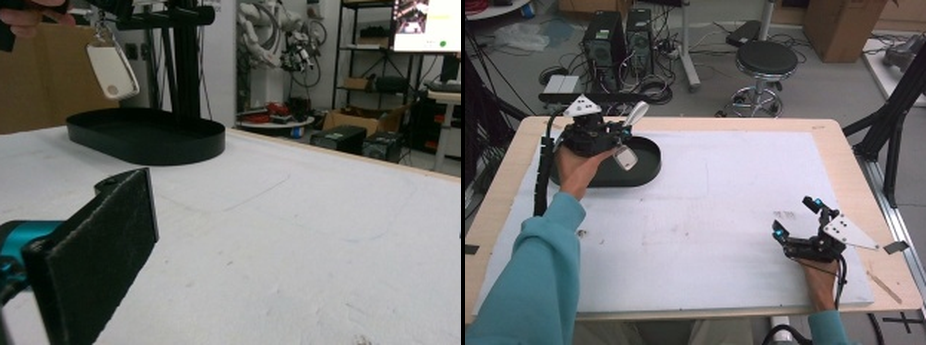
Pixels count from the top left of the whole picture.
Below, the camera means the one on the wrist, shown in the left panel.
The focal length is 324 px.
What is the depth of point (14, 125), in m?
1.544
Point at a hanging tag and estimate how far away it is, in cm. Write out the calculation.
Pixel: (111, 71)
Opposite edges: (92, 68), (125, 53)
Apparent size = √((125 − 92)² + (68 − 53)²) = 36 px
True size ≈ 4.2 cm
Depth = focal length × true size ÷ apparent size = 324 × 4.2 ÷ 36 = 37.8 cm
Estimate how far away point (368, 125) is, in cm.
234.2
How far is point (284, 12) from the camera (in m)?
2.953
